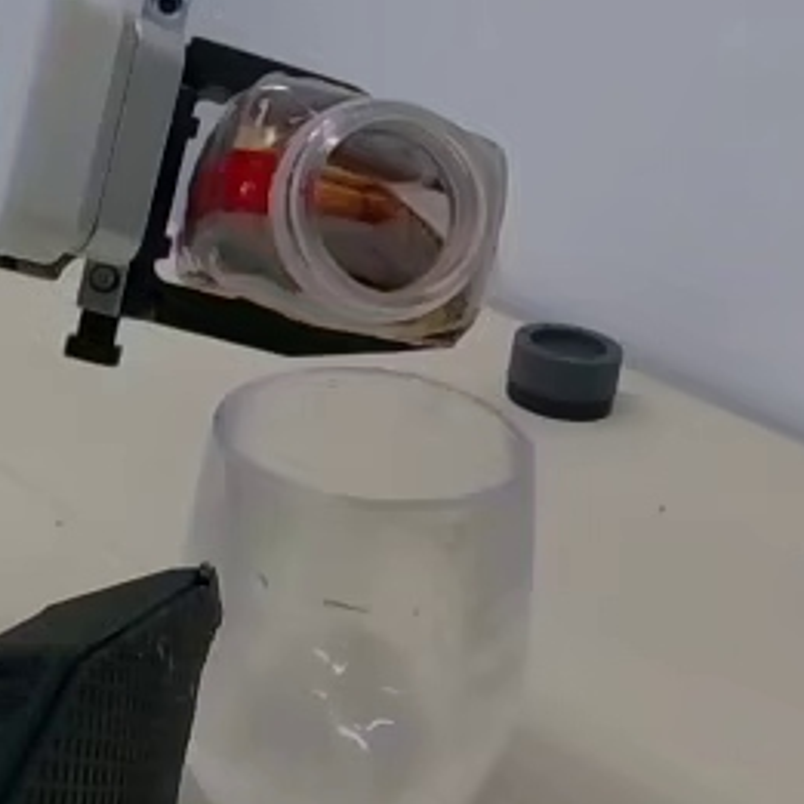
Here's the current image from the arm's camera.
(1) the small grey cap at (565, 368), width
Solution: 5.6 cm
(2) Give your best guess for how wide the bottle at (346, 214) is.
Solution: 5.5 cm
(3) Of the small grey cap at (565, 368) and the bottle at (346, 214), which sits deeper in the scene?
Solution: the small grey cap
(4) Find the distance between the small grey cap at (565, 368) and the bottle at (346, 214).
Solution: 43.3 cm
